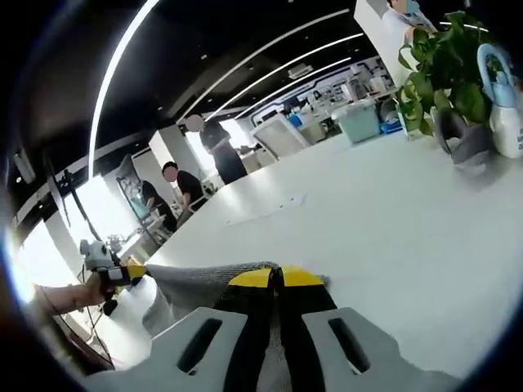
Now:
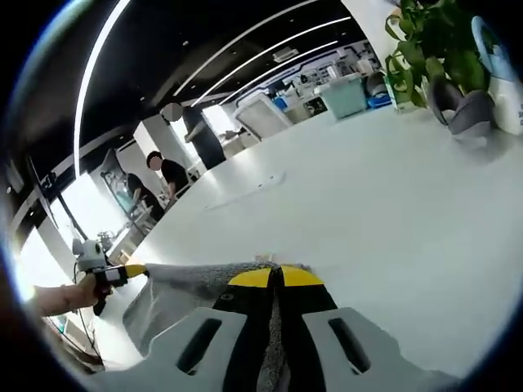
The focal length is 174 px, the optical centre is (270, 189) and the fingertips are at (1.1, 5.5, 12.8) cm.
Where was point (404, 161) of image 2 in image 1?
[411, 189]
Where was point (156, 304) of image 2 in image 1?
[174, 309]
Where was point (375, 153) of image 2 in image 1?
[386, 181]
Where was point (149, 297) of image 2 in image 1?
[164, 302]
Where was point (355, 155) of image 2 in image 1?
[368, 182]
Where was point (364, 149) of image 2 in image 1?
[377, 177]
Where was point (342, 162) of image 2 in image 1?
[357, 188]
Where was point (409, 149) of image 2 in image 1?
[416, 178]
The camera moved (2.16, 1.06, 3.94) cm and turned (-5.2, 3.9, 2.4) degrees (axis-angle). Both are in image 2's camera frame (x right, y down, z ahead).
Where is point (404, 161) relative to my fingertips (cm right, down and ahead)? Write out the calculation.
In image 1: (411, 189)
Lens distortion: too large to triangulate
Depth by eye ≈ 19.5 cm
Right of the camera ≈ 19.6 cm
Down from the camera ≈ -4.2 cm
Offset = (right, down, depth) - fingertips = (19.6, -4.2, 19.5) - (1.1, 5.5, 12.8) = (18.5, -9.7, 6.7) cm
Is that point where the fingertips would close? no
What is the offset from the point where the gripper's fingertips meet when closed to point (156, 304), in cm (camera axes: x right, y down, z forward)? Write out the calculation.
In image 1: (174, 309)
Lens distortion: too large to triangulate
Depth by eye ≈ 17.4 cm
Right of the camera ≈ -17.1 cm
Down from the camera ≈ 17.2 cm
Offset = (right, down, depth) - fingertips = (-17.1, 17.2, 17.4) - (1.1, 5.5, 12.8) = (-18.2, 11.7, 4.6) cm
Is that point where the fingertips would close? no
